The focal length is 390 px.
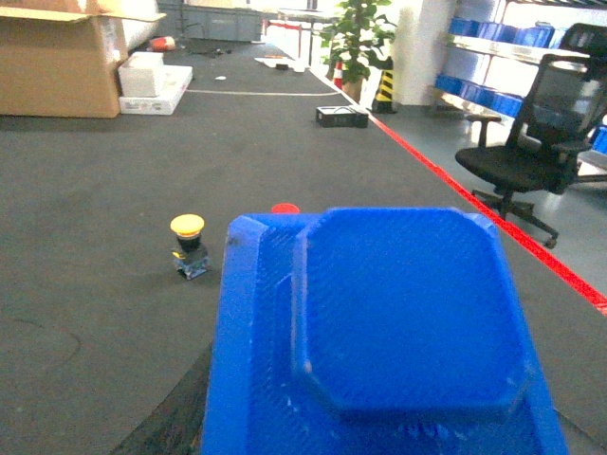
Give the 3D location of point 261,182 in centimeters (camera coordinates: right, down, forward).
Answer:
(-10.6, -11.3, 78.9)

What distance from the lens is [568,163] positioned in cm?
194.6

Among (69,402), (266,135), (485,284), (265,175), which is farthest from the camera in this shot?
(266,135)

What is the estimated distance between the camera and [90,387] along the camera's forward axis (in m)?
0.365

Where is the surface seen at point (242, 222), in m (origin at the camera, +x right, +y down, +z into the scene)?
(-0.014, -0.003, 0.074)

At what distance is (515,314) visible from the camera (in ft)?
0.202

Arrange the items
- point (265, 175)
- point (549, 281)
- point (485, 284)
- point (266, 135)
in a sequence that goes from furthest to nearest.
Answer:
1. point (266, 135)
2. point (265, 175)
3. point (549, 281)
4. point (485, 284)

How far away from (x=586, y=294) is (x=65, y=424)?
65.9cm

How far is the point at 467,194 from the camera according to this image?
0.833 metres

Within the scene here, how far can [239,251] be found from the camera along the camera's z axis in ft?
0.232

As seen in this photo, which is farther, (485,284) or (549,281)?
(549,281)

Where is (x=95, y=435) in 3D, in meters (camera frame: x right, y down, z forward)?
(-0.188, 0.172, 0.329)

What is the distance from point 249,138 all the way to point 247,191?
31.7 cm

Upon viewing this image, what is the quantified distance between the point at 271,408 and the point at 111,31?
125.2 cm

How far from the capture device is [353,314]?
0.064 meters

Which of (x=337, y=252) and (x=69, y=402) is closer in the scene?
(x=337, y=252)

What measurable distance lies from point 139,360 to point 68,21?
825 mm

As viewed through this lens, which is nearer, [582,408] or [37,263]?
[582,408]

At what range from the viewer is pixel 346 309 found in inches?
2.54

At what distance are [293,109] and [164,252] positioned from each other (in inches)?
34.59

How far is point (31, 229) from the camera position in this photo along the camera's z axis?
22.79 inches

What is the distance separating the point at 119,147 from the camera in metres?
0.886

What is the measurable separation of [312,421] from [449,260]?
1.37 inches
